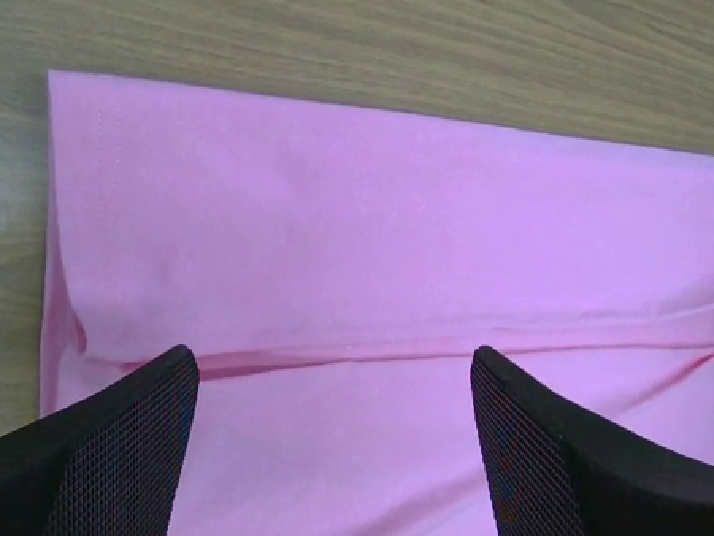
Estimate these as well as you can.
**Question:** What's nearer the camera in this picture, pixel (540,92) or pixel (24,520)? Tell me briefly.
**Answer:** Pixel (24,520) is nearer the lens.

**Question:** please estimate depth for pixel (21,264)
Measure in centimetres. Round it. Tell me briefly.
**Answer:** Approximately 23 centimeters.

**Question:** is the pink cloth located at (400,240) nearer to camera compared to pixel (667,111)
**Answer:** yep

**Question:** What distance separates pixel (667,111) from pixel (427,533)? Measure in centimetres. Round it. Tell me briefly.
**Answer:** I get 28 centimeters.

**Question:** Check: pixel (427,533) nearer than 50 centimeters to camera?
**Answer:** yep

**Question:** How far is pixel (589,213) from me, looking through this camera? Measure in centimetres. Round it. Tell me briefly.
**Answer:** That's 35 centimeters.

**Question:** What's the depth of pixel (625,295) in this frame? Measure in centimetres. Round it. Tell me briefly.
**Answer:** It's roughly 36 centimeters from the lens.

